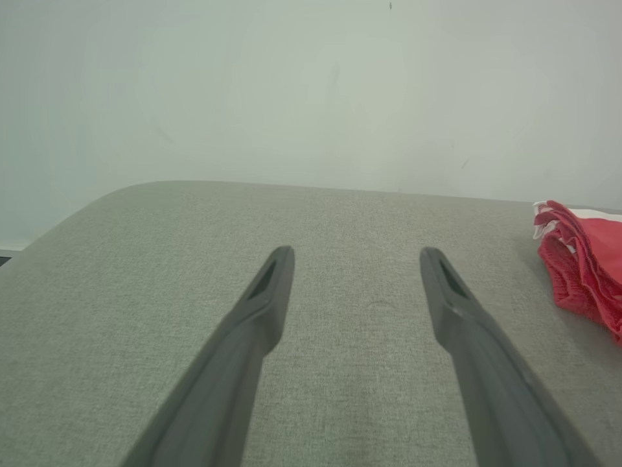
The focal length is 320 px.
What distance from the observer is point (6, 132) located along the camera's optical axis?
0.654 meters

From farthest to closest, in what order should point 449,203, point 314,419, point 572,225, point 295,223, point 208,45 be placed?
point 208,45
point 449,203
point 295,223
point 572,225
point 314,419

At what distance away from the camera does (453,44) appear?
50.6 cm

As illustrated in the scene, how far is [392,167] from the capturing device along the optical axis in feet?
2.022

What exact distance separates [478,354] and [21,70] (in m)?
0.833

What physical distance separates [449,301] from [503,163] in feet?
2.098

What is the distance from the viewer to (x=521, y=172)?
59.4 centimetres

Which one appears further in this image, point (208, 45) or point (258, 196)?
point (208, 45)

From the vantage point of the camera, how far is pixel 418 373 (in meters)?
0.194

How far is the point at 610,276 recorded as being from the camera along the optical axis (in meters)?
0.196

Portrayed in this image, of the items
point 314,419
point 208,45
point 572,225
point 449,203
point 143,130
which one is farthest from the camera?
point 143,130

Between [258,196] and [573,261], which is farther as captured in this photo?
[258,196]

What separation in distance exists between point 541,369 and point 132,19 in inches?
28.42

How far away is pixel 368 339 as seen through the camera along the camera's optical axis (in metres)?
0.216

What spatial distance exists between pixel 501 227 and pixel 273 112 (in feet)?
1.434

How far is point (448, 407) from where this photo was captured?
175 mm

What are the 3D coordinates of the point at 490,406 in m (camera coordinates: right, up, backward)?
(0.036, -0.035, -0.057)

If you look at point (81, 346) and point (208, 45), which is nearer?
point (81, 346)

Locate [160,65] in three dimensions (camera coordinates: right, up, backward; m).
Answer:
(-0.258, 0.290, -0.570)

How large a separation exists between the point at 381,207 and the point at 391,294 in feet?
0.552

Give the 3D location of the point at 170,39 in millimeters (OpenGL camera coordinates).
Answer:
(-233, 323, -550)

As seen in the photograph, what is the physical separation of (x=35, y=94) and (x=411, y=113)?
0.695 metres

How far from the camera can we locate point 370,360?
0.203 metres
